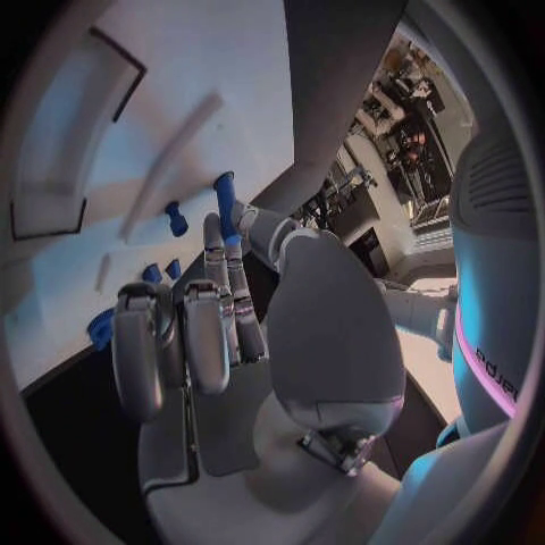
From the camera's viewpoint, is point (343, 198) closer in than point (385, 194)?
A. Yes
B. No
A.
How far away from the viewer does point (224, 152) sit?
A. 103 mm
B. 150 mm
A.
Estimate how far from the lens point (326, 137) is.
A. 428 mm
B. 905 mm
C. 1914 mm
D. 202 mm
D.
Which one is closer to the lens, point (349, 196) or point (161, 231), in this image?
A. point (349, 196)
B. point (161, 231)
B.
